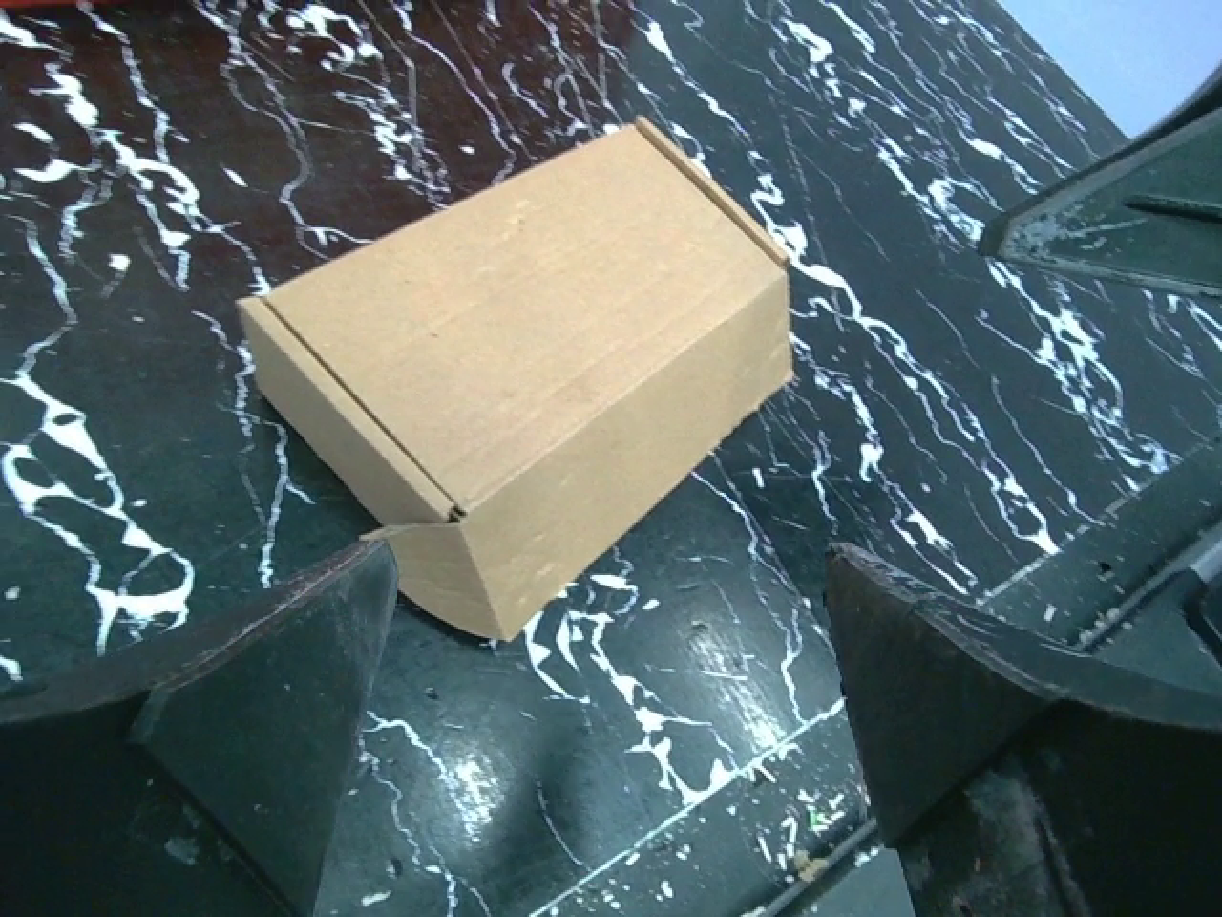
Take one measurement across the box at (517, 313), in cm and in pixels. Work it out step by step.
Physical span ≈ 12.5 cm
Edge pixels: (444, 210), (652, 505)
Span in the image = √((652 - 444)² + (505 - 210)²) = 361 px
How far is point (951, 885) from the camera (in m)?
0.09
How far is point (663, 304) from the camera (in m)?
0.27
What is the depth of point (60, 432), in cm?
23.1
